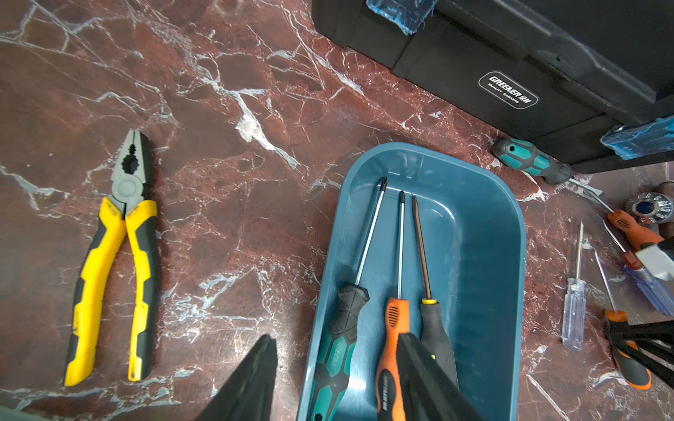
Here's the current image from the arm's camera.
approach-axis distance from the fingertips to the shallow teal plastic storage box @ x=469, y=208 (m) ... 0.151
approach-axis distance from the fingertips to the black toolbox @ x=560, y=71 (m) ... 0.147
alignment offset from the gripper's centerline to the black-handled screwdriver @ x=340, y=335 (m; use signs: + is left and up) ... (-0.004, -0.084)
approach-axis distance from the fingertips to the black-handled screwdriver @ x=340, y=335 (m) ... 0.066
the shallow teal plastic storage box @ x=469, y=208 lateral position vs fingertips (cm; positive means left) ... -13.4
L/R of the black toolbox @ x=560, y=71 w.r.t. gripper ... right
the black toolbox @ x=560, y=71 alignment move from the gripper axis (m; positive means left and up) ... (-0.175, 0.096)
